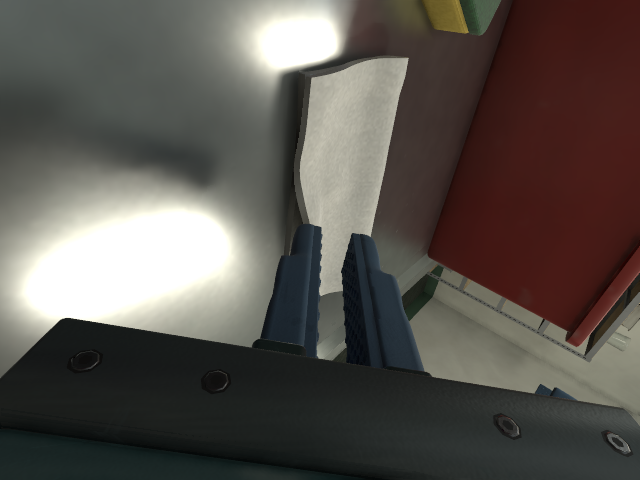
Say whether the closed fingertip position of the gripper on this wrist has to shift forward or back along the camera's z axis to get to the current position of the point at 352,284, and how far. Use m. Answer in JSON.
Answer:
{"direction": "back", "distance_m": 0.028}

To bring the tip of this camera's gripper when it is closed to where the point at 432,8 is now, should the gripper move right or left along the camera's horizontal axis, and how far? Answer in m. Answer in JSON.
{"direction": "right", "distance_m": 0.059}

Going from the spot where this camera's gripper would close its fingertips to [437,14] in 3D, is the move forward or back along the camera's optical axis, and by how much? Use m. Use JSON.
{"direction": "forward", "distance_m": 0.048}

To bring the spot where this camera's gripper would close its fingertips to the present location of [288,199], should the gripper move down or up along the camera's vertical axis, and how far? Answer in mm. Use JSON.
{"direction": "up", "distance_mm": 26}

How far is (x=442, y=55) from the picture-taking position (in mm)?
245

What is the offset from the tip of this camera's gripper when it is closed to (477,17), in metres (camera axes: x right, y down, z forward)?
(0.081, -0.126, 0.037)

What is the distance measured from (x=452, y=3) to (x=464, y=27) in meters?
0.022

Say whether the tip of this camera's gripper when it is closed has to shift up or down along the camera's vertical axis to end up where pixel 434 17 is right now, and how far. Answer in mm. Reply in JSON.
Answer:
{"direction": "up", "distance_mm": 135}

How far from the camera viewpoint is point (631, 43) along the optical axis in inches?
9.96

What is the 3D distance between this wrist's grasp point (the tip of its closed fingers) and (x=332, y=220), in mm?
63

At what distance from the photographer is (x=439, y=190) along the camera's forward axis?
373mm

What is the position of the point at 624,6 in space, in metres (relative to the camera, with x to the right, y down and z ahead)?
(0.219, -0.168, 0.249)

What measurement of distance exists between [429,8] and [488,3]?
3.1 centimetres

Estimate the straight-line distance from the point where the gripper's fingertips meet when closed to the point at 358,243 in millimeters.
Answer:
17

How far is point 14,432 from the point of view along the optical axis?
1.78 inches

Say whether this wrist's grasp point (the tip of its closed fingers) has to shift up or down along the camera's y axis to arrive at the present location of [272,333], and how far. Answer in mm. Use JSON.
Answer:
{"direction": "down", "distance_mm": 19}

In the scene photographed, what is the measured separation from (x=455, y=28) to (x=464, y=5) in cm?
2.5

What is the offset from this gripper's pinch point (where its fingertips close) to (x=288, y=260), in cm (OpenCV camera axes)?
(-1.6, 0.3, -3.6)

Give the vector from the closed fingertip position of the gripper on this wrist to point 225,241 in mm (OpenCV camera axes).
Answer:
(-51, -3, 14)

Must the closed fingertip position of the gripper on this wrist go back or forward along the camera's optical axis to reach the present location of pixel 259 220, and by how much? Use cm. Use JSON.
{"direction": "forward", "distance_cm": 2.5}
